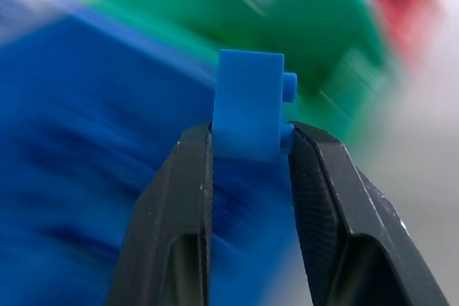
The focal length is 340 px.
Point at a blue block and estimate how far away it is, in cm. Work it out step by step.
Pixel: (248, 104)
Opposite edges: (249, 161), (259, 52)
Apparent span = √((259 - 249)² + (161 - 52)²) = 109 px
Physical span ≈ 3.0 cm
Depth = focal length × physical span / apparent span = 340 × 3.0 / 109 = 9.4 cm
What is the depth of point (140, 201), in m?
0.07
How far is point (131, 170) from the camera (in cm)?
18.1
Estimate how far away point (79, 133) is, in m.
0.19
